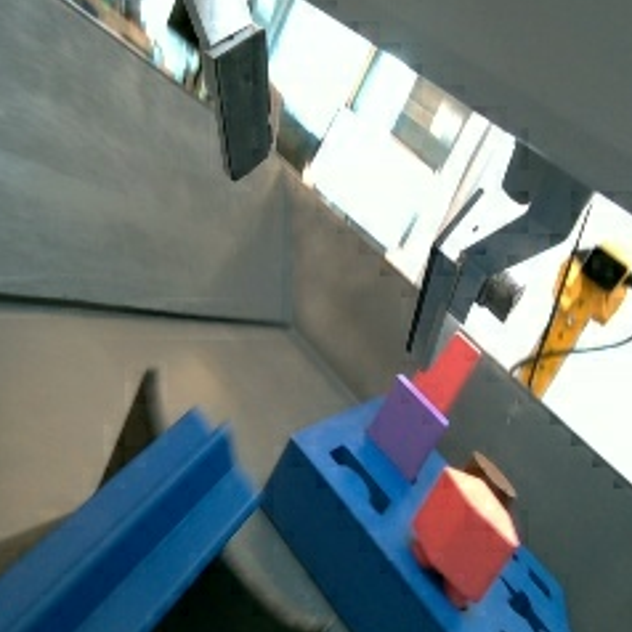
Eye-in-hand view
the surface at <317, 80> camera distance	2949 mm
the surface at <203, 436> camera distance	168 mm
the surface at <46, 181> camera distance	322 mm
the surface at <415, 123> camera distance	2414 mm
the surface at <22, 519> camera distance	194 mm
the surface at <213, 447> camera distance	156 mm
